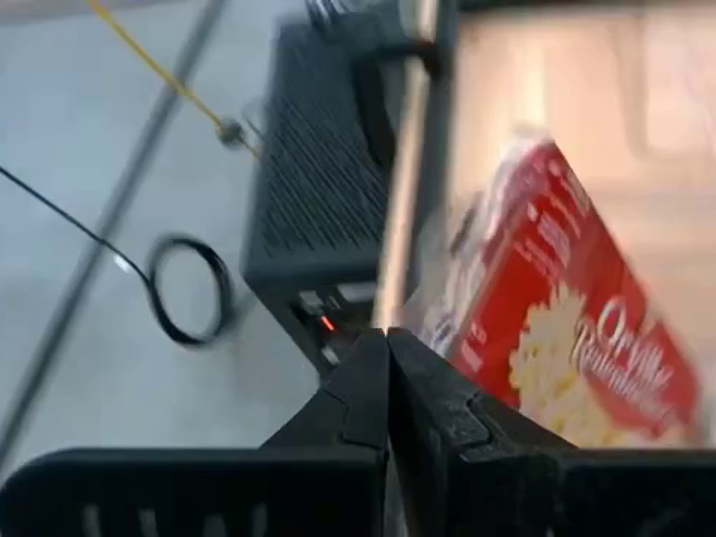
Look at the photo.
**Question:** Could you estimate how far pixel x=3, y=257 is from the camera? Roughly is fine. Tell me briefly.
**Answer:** About 160 centimetres.

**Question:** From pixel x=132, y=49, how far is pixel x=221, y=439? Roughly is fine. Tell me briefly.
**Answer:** About 182 centimetres.

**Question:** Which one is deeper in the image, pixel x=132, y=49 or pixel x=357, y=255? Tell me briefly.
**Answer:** Farther: pixel x=132, y=49

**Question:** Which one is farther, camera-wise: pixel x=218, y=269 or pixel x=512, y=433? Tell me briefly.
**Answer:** Probably pixel x=218, y=269.

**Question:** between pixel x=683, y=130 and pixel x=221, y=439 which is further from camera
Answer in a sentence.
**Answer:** Pixel x=221, y=439 is the farther one.

